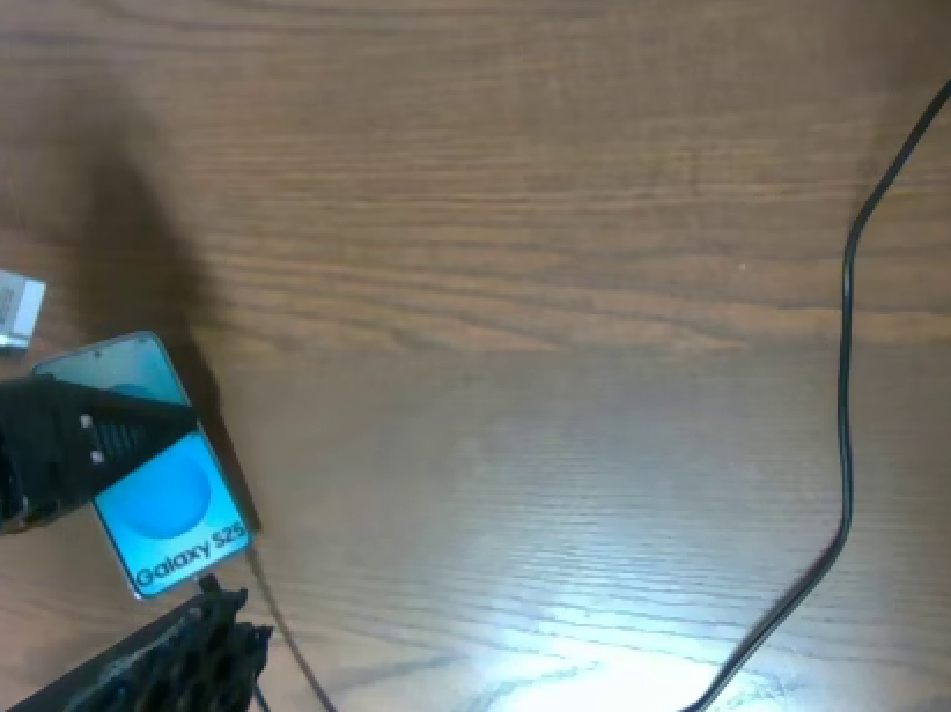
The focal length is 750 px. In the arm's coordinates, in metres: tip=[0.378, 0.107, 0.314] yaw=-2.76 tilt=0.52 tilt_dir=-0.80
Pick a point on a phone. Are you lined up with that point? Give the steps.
Phone: at (167, 509)
Going straight down, the gripper lands at: (716, 450)
Error right in the picture ~ -0.312 m
Error up in the picture ~ -0.040 m
Picture right, in the arm's axes = (cos(yaw), sin(yaw)) = (cos(-2.76), sin(-2.76)) = (-0.928, -0.372)
Picture up, in the arm's axes = (-sin(yaw), cos(yaw)) = (0.372, -0.928)
Move = error right * picture right + error up * picture up = -0.312 * (-0.928, -0.372) + (-0.040) * (0.372, -0.928) = (0.275, 0.153) m
Goal = tip + move = (0.378, 0.107) + (0.275, 0.153) = (0.653, 0.260) m
Distance to move = sqrt(0.275**2 + 0.153**2) = 0.315 m
Lined up (within 0.02 m)? 0.315 >= 0.02, so no
